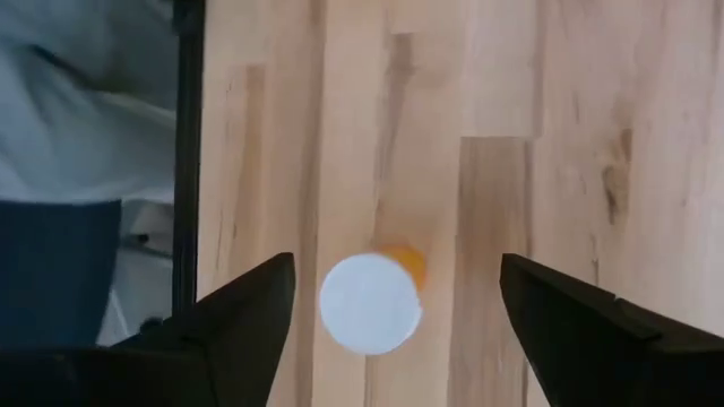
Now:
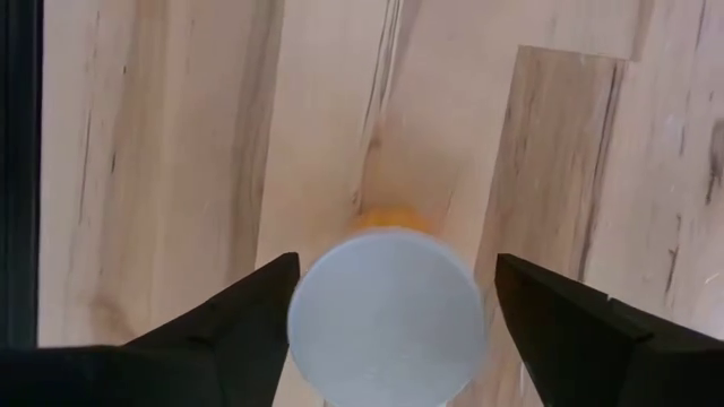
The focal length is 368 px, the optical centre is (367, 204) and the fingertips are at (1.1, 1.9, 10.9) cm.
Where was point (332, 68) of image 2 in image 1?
[350, 165]
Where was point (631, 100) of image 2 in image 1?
[541, 163]
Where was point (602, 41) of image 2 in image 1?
[513, 128]
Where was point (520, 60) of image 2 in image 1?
[463, 146]
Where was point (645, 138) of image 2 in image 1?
[556, 185]
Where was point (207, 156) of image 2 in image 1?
[285, 220]
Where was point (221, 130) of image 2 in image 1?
[291, 204]
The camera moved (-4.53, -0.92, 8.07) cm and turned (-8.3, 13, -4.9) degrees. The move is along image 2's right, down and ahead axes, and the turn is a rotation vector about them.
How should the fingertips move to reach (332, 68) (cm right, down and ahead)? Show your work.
In image 1: (350, 165)
Lens distortion: small
Without the rotation = (350, 165) rotated by (8.3, -13, 4.9) degrees = (268, 102)
Parallax in x = 268 - 332 = -64 px
Pixels from centre = 268 - 367 = -99 px
Depth = (focal length · move right - pixels from centre · move ahead) / parallax = (368 · (-4.53) - (-99) · 8.07) / (-64) = (-1667.04 - (-798.93)) / (-64) = -868.11 / (-64) = 13.6 cm
Right of the camera = (x - centre x) · depth / focal length = (332 - 367) · 13.6 / 368 = -1.3 cm
Down from the camera = (y - centre y) · depth / focal length = (68 - 204) · 13.6 / 368 = -5.0 cm
Offset = (right, down, depth) - fingertips = (-1.3, -5.0, 13.6) - (1.1, 1.9, 10.9) = (-2.4, -6.9, 2.7) cm
Is that point where the fingertips would close? no
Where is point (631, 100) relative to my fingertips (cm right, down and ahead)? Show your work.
In image 1: (541, 163)
Lens distortion: small
Without the rotation = (541, 163) rotated by (8.3, -13, 4.9) degrees = (455, 124)
Parallax in x = 455 - 631 = -176 px
Pixels from centre = 455 - 367 = 88 px
Depth = (focal length · move right - pixels from centre · move ahead) / parallax = (368 · (-4.53) - 88 · 8.07) / (-176) = (-1667.04 - 710.16) / (-176) = -2377.2 / (-176) = 13.5 cm
Right of the camera ≈ 9.9 cm
Down from the camera ≈ -3.9 cm
Offset = (right, down, depth) - fingertips = (9.9, -3.9, 13.5) - (1.1, 1.9, 10.9) = (8.8, -5.8, 2.6) cm
Is that point where the fingertips would close? no
